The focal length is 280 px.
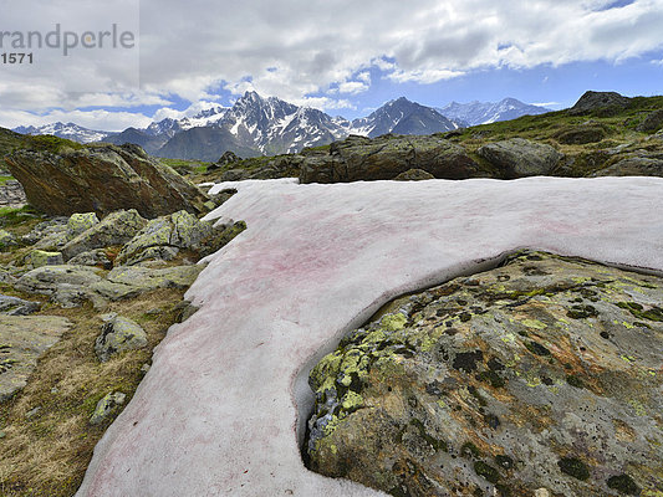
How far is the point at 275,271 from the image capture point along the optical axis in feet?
43.3

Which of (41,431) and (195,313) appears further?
(195,313)

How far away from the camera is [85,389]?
9.18 m

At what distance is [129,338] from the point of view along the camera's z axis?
1100 cm

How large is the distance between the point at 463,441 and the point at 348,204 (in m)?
14.6

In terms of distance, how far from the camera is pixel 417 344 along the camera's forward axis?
6.52 meters

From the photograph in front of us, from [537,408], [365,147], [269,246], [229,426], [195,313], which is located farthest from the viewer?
[365,147]

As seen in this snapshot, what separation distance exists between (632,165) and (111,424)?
32.8 meters

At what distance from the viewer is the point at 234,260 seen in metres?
15.8

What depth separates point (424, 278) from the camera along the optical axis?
376 inches

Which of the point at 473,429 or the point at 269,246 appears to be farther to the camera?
the point at 269,246

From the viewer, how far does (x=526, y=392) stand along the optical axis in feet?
16.7

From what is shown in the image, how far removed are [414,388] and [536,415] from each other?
6.50ft

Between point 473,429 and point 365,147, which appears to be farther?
point 365,147

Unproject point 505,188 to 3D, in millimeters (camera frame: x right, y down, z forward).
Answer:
(8513, -2959, 14042)

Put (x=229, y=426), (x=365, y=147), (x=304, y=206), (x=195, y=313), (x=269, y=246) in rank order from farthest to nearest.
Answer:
(x=365, y=147), (x=304, y=206), (x=269, y=246), (x=195, y=313), (x=229, y=426)

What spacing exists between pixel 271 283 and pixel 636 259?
1171 centimetres

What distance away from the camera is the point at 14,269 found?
18.2 m

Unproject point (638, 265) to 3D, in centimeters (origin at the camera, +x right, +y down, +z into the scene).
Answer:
(805, 44, 761)

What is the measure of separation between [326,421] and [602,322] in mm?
5818

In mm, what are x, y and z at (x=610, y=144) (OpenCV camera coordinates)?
(42705, -15955, 44392)

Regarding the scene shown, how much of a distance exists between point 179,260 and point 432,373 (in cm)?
2007

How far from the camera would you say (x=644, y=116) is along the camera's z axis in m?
68.6
